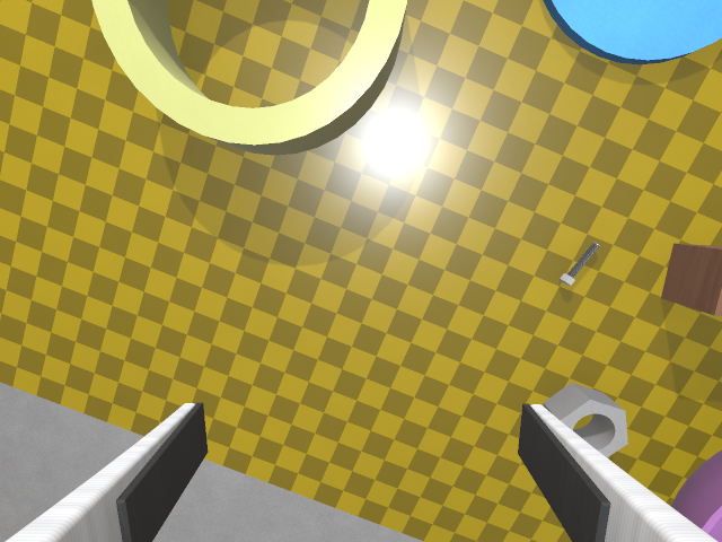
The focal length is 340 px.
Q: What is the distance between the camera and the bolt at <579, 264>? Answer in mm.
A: The camera is 136mm from the bolt at <579, 264>.
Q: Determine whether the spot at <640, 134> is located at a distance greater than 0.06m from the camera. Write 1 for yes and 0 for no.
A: 1
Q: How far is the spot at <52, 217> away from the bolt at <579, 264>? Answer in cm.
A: approx 21.7cm
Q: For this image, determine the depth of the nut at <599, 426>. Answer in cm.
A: Depth: 14.7cm.
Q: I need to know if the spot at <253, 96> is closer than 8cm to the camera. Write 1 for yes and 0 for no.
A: 0
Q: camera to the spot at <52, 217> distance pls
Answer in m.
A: Its depth is about 0.144m.
